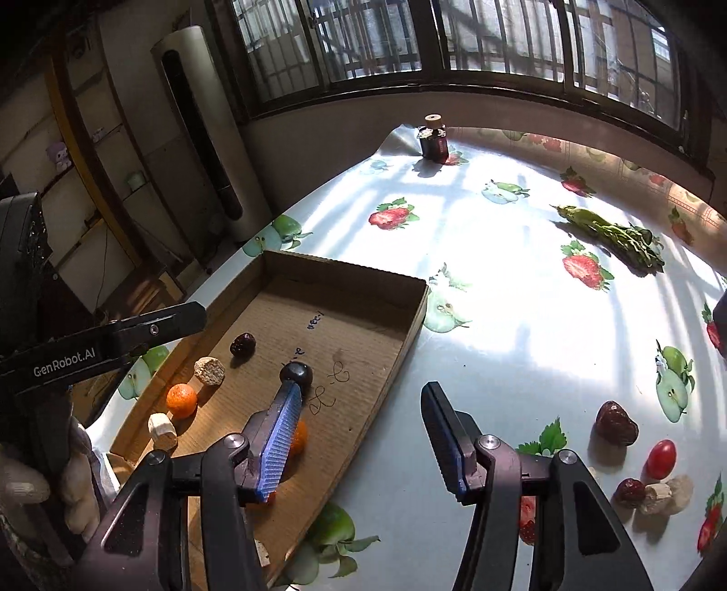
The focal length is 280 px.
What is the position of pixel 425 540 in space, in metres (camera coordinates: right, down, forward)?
(0.043, 0.146, 0.132)

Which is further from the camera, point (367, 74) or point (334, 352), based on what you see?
point (367, 74)

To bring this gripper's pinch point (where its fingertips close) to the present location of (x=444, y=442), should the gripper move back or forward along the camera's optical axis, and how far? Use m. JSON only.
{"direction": "back", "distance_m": 0.048}

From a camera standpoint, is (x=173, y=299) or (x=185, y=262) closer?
(x=173, y=299)

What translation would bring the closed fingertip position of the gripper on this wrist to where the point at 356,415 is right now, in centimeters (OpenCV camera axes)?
(-0.4, 4.0, 7.1)

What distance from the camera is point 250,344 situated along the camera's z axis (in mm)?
254

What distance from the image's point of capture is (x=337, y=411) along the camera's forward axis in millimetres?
205

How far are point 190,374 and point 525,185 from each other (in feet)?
1.837

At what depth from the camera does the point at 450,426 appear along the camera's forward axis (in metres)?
0.081

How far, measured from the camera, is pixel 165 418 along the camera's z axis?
204 millimetres

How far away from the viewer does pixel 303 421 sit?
204 mm

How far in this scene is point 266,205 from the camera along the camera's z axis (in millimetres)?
1850

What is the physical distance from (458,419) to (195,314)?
0.450 feet

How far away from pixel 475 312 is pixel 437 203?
0.207m

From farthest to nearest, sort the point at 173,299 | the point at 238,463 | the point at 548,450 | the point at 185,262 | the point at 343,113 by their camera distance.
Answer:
the point at 185,262 > the point at 343,113 > the point at 173,299 > the point at 548,450 > the point at 238,463

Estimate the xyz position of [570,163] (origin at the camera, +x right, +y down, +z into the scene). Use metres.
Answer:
(0.413, -0.295, 0.370)

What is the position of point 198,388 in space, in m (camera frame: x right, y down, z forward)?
(-0.164, 0.076, 0.244)

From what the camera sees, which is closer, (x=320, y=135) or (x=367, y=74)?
(x=367, y=74)

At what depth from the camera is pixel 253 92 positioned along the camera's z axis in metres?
1.389

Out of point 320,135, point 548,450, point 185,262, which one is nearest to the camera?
point 548,450

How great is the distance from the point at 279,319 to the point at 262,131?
1785 mm

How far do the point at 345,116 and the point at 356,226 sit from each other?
1193mm

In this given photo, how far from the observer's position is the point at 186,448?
0.201 metres

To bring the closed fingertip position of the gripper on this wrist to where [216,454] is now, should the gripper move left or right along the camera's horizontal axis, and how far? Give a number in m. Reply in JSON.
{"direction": "left", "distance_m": 0.043}

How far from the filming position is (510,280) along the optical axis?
10.05 inches

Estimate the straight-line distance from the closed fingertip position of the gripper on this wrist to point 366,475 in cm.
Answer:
8.7

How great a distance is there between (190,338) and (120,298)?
1.343 m
